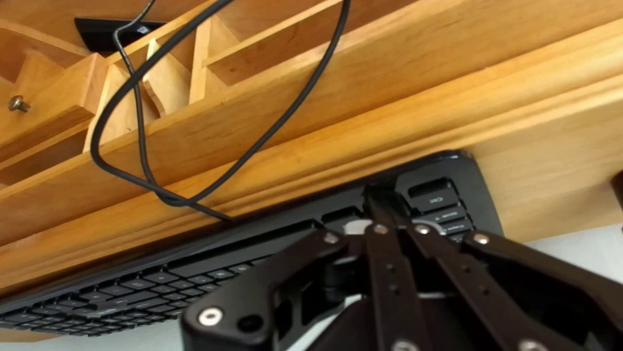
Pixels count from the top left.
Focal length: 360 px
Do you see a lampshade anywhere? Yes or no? No.
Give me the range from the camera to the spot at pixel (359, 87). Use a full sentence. The estimated depth of the spot at pixel (359, 87) from the camera is 0.195m.
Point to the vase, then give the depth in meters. The camera can't see the vase from here.
